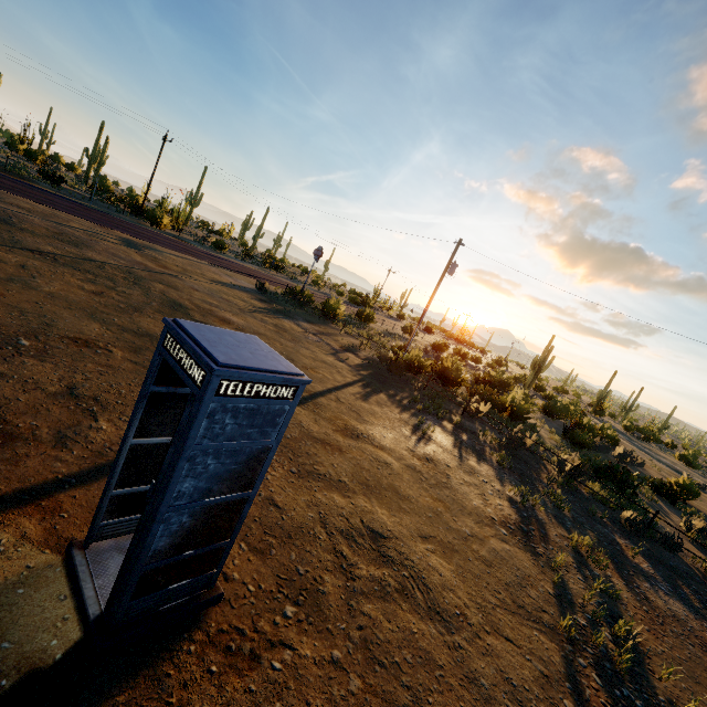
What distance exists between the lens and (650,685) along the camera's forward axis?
561 cm

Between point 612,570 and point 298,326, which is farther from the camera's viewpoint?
point 298,326

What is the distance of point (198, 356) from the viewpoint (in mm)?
2723

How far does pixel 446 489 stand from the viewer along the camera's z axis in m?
9.02

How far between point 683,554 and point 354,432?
522 inches

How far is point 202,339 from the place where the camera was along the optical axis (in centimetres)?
296

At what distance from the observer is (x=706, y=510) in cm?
2327

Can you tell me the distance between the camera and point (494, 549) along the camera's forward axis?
24.1 ft

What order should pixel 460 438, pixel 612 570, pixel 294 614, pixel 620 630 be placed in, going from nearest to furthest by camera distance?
pixel 294 614, pixel 620 630, pixel 612 570, pixel 460 438

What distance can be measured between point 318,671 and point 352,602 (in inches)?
41.1

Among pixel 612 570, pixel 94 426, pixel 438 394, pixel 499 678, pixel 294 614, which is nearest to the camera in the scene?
pixel 294 614

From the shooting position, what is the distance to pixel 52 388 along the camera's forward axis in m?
5.90

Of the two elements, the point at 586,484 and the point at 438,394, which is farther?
the point at 438,394

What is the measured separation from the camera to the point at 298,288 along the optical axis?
29594mm

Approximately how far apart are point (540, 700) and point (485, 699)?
95 centimetres

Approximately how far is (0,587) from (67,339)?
5930 millimetres

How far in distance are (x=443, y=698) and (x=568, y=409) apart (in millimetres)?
36753

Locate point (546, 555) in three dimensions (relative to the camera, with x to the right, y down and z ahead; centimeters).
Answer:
(443, 463, 812)

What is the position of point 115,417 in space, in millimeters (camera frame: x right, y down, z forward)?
(-4001, 1068, 5941)

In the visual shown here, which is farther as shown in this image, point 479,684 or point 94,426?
point 94,426

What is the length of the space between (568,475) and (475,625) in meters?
12.4

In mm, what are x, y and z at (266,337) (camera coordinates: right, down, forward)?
(-3639, -672, 14836)

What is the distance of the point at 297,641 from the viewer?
3822 mm
